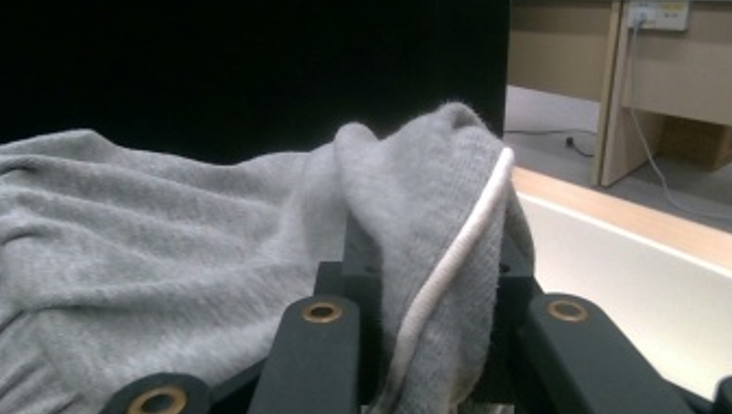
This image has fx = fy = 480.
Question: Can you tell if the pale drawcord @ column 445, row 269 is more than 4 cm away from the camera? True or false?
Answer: True.

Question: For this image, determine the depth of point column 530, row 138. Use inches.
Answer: 90.9 in.

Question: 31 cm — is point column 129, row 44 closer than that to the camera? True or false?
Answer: False.

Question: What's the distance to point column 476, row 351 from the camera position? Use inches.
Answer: 3.1 in.

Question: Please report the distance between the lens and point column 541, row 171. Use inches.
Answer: 79.4 in.

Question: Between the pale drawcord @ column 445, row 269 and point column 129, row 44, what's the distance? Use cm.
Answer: 85.6 cm.

